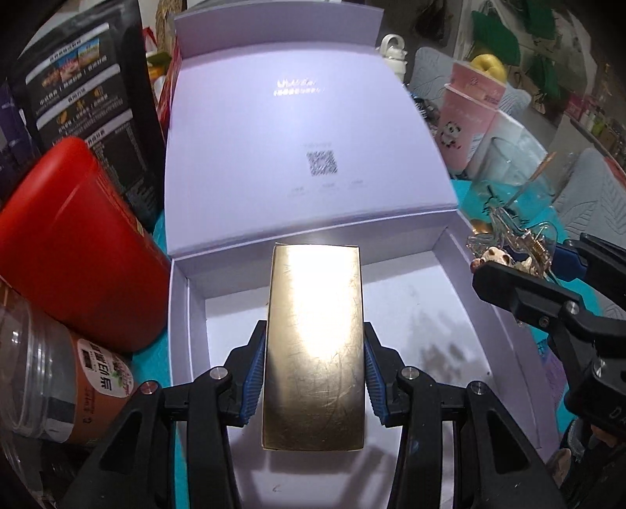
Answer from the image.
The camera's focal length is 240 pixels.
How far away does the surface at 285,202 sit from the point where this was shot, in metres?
0.147 metres
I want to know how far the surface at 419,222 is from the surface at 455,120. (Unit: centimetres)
21.3 centimetres
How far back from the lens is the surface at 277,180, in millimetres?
148 millimetres
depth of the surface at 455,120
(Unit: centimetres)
24.1 centimetres
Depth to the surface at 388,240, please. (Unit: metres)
0.179 metres
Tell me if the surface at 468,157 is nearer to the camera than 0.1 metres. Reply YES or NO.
NO
